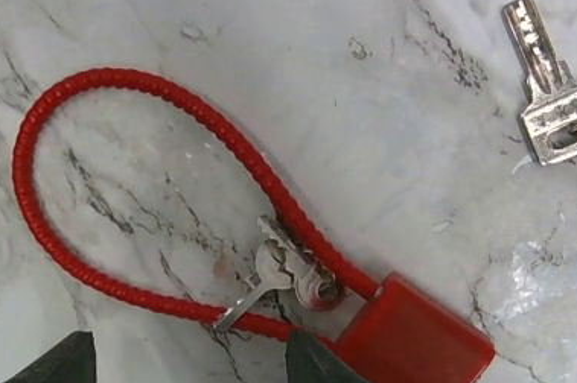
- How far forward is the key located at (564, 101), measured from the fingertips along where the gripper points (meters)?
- 0.04 m.
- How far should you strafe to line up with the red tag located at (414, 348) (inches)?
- Right: 2 in.
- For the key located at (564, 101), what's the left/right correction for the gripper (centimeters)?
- Right: 9 cm.
